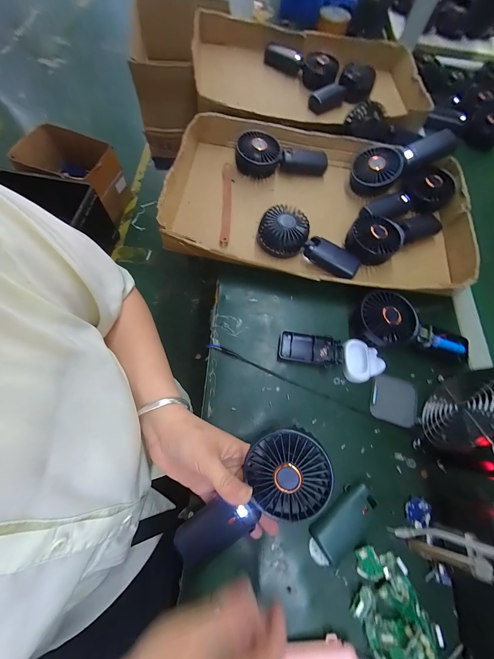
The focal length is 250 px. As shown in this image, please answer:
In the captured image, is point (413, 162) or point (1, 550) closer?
point (1, 550)

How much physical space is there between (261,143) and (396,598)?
68.0 cm

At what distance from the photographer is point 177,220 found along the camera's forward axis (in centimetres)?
49.4

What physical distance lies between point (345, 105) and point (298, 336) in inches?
23.45

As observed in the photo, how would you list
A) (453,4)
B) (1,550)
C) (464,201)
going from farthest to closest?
(453,4)
(464,201)
(1,550)

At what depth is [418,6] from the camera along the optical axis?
1.974ft

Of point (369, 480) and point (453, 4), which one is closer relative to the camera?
point (369, 480)

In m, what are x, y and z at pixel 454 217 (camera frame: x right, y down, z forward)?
(0.372, -0.200, 0.441)

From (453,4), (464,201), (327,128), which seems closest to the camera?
(464,201)

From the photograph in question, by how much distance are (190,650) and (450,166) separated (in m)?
0.757

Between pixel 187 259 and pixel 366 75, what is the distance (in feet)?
3.022

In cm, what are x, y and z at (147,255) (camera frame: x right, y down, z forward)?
(-50.2, -37.2, 124.1)

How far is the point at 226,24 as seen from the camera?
0.552 meters

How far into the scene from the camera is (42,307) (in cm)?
18.7

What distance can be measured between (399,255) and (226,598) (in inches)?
20.67

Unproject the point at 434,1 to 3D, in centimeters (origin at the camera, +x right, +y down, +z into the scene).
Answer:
(44.3, -77.2, 58.1)

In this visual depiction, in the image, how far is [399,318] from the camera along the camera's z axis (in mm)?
357

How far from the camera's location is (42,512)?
181 mm

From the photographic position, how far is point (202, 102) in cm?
49.6

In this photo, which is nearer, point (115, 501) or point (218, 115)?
point (115, 501)

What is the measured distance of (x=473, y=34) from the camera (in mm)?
684

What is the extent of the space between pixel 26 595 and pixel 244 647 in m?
0.165

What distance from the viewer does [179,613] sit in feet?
0.671
